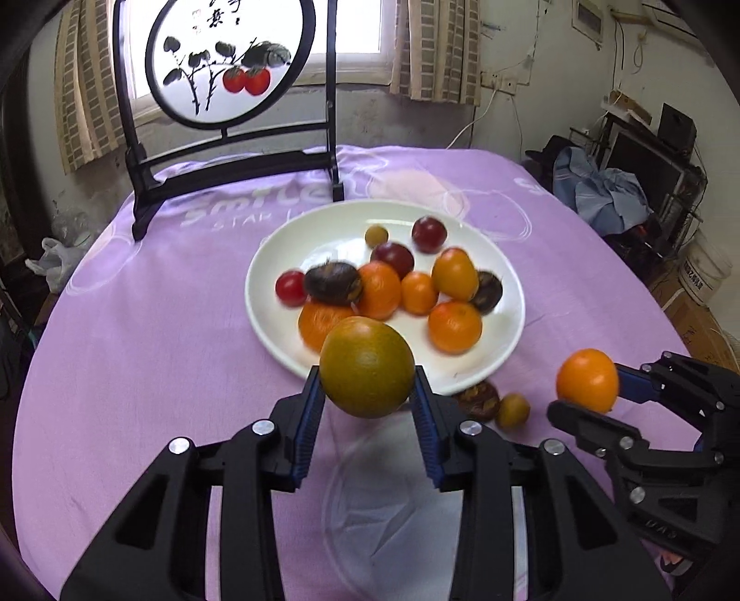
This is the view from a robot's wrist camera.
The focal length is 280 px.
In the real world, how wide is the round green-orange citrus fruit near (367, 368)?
3.8 centimetres
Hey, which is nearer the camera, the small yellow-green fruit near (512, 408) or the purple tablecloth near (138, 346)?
The small yellow-green fruit
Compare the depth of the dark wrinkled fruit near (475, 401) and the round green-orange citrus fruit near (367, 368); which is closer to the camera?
The round green-orange citrus fruit
